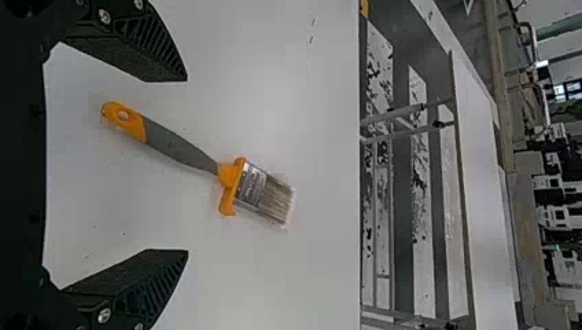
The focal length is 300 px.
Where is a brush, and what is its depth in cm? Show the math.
Pixel: (255, 191)
Edge pixels: (103, 104), (288, 220)
Size in the image = √((288 − 103)² + (220 − 104)²) = 218 px
Real size ≈ 23.0 cm
Distance = focal length × real size / size in the image = 300 × 23.0 / 218 = 31.7 cm
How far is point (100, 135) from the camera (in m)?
0.251
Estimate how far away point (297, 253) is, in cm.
39.6
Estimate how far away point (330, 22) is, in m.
0.536
